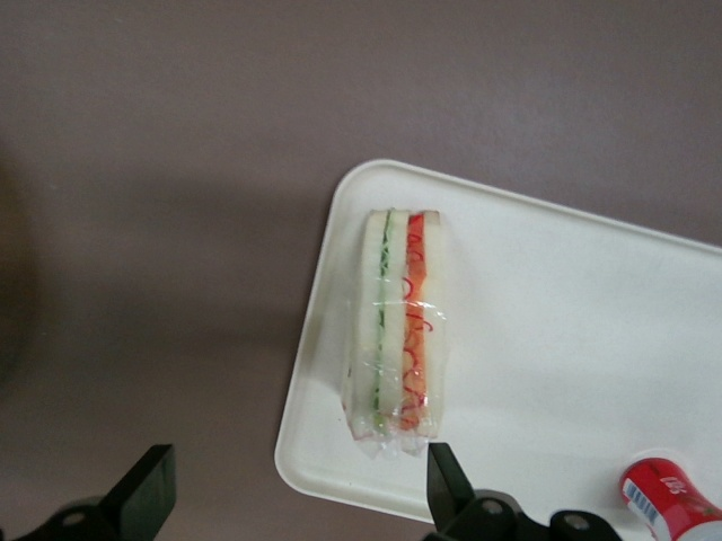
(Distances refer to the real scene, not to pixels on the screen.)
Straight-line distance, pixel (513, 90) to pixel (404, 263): 149 millimetres.
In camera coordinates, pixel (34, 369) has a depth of 339 millimetres.
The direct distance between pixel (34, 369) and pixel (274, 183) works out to 241 millimetres.
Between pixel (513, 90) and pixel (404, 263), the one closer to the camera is pixel (404, 263).
